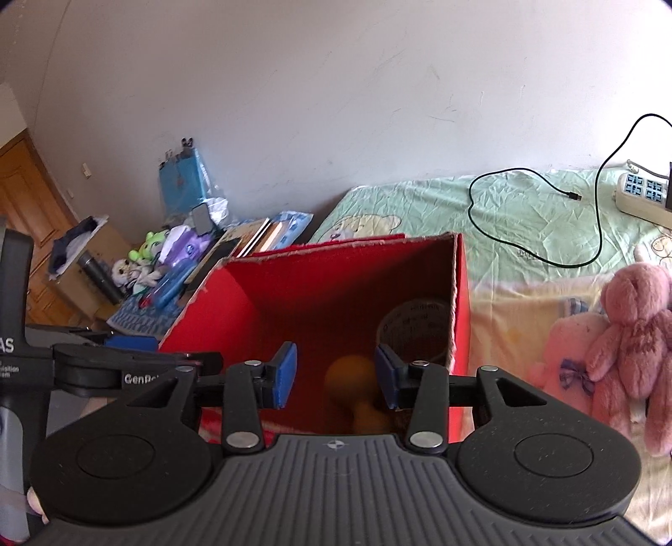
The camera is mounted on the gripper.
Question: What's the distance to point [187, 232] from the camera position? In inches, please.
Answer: ~32.0in

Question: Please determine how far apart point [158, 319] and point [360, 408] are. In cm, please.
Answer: ~55.0cm

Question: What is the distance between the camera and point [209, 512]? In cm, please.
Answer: ~3.6cm

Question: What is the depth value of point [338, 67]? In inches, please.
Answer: ~20.9in

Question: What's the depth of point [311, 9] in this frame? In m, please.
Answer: ~0.451m

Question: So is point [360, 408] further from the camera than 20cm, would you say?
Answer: yes

